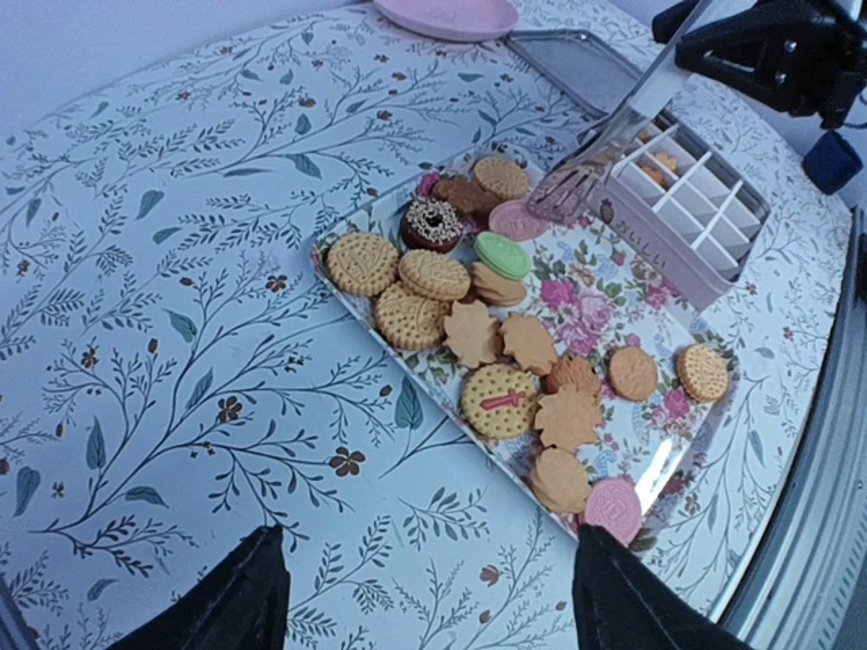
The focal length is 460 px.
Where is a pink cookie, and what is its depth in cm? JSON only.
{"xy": [510, 220], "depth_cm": 34.6}
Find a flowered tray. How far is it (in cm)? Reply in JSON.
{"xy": [598, 297], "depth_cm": 33.7}
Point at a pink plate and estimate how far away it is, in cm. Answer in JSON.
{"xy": [474, 20], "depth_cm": 52.6}
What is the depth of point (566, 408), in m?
0.268
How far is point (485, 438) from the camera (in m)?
0.269
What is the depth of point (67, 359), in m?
0.239
